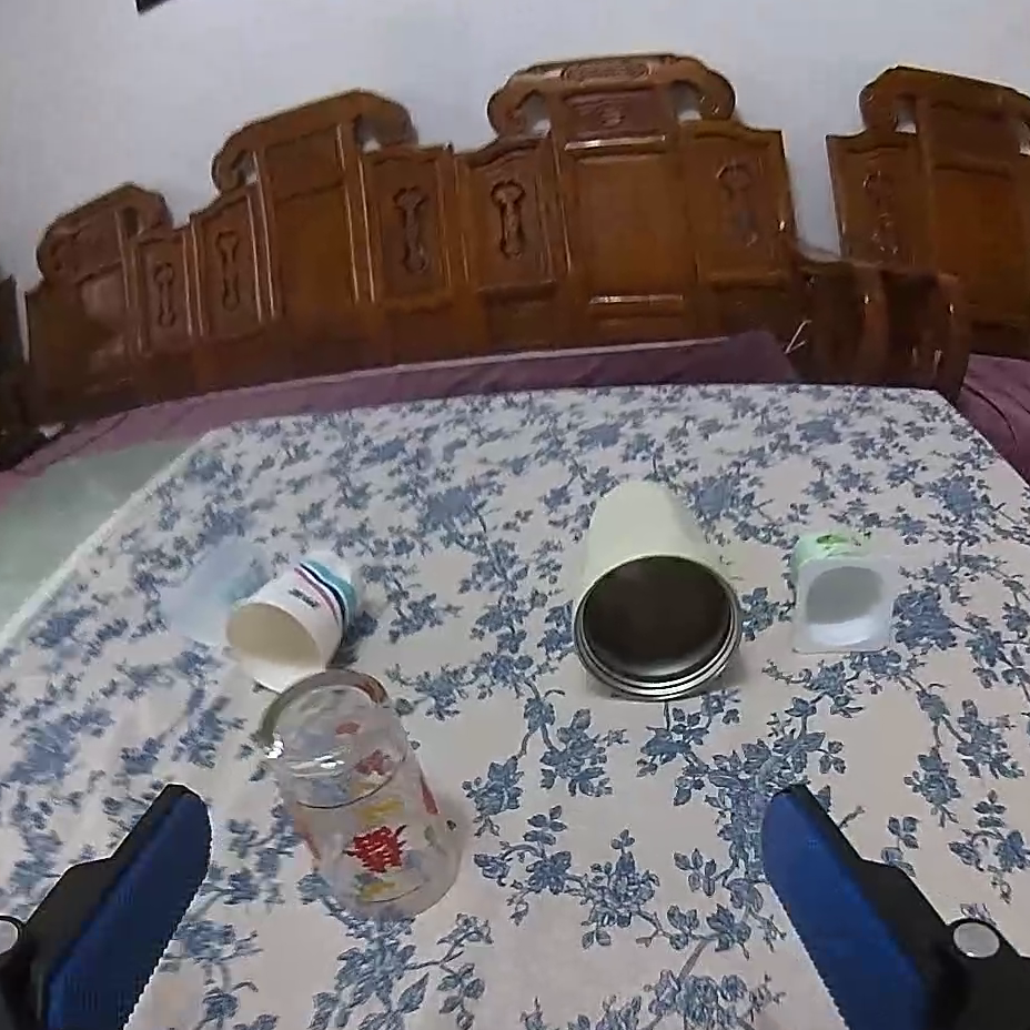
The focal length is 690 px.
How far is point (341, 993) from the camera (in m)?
0.255
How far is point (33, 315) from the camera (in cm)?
163.5
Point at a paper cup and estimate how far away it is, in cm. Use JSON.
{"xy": [291, 624], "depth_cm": 39.7}
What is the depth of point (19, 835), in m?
0.344
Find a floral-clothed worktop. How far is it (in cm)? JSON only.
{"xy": [932, 798], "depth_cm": 27.7}
